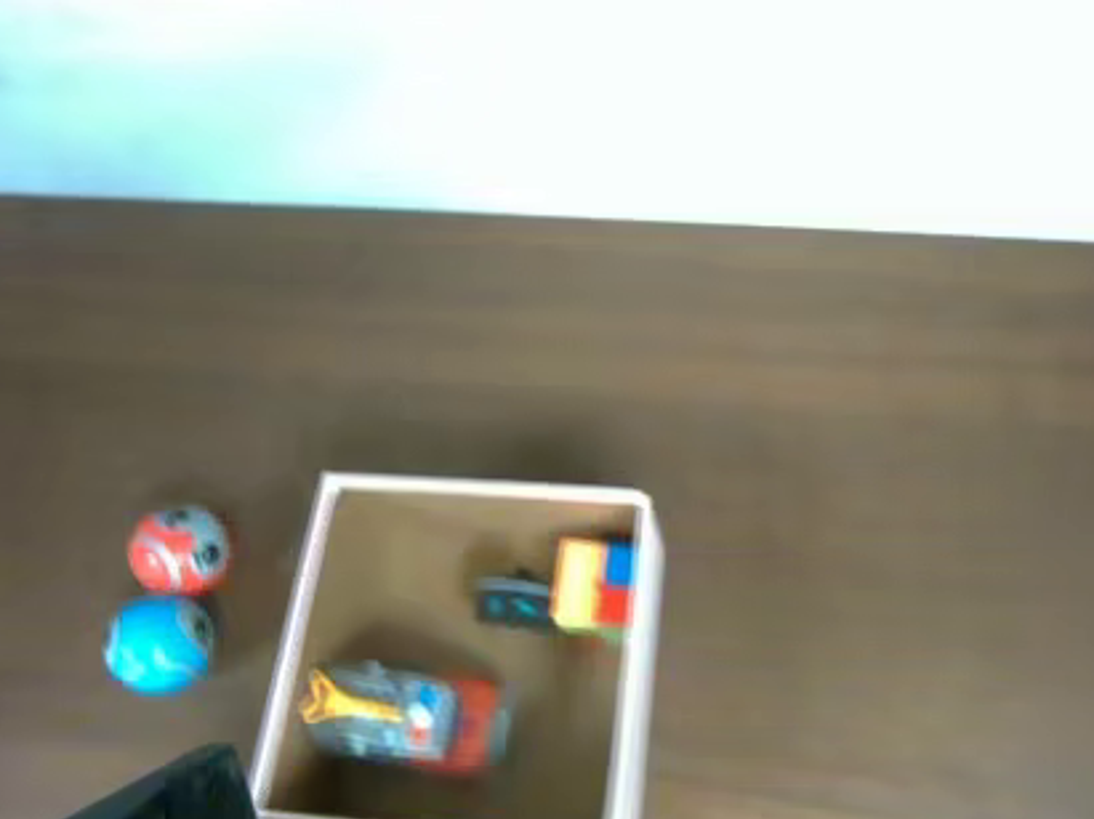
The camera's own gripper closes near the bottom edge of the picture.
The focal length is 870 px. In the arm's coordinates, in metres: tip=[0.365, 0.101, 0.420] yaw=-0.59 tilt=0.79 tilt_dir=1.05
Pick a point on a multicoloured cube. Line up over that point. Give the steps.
Multicoloured cube: pixel (597, 562)
Going straight down, the gripper lands at: (725, 800)
Offset right in the image ≈ -0.073 m
Offset up in the image ≈ 0.133 m
Image right, in the arm's axes = (cos(yaw), sin(yaw)) = (cos(-0.59), sin(-0.59)) = (0.831, -0.556)
Image up, in the arm's axes = (-sin(yaw), cos(yaw)) = (0.556, 0.831)
Move = offset right · image right + offset up · image up = -0.073 · (0.831, -0.556) + 0.133 · (0.556, 0.831) = (0.013, 0.151) m
Target = tip + move = (0.365, 0.101) + (0.013, 0.151) = (0.378, 0.252) m
Length of the move = √(0.013² + 0.151²) = 0.152 m
Lined up before the move (within 0.02 m)? 0.152 ≥ 0.02, so no
